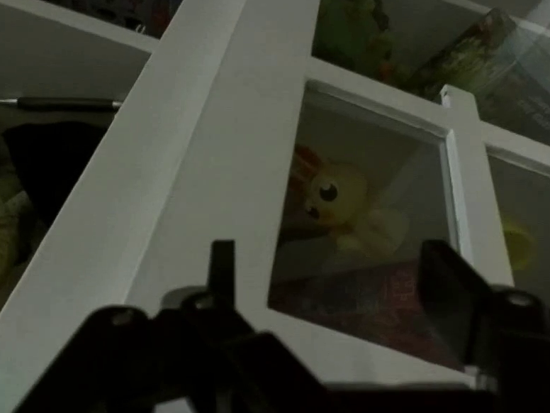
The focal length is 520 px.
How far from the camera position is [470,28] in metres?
0.644

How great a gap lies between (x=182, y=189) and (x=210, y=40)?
0.159 meters

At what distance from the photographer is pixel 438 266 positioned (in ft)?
0.507

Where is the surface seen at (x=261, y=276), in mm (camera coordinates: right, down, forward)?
(-7, 32, 240)

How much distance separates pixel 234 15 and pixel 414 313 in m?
0.310

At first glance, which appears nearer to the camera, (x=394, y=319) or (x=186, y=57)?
(x=186, y=57)

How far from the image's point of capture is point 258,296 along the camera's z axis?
23.3 centimetres

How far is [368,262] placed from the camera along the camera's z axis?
20.75 inches

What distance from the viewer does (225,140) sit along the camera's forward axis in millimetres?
295

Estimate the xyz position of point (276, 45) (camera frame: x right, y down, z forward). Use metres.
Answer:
(0.001, -0.117, 0.376)

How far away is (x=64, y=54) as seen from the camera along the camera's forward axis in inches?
15.89

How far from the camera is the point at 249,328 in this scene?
112mm

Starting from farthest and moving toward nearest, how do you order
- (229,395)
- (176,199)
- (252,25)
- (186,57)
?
(252,25) → (186,57) → (176,199) → (229,395)

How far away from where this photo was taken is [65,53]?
40.4 centimetres

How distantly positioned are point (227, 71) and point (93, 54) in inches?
5.23

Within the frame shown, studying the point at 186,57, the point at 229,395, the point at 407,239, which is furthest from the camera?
the point at 407,239

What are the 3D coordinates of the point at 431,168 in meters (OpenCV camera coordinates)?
(0.113, -0.028, 0.389)

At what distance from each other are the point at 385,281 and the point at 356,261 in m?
0.054

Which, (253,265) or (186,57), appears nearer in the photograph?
(253,265)

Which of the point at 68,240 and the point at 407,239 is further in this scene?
the point at 407,239

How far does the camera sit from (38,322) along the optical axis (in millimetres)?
208

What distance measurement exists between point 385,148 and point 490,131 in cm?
7.5

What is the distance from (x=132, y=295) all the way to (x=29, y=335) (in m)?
0.043
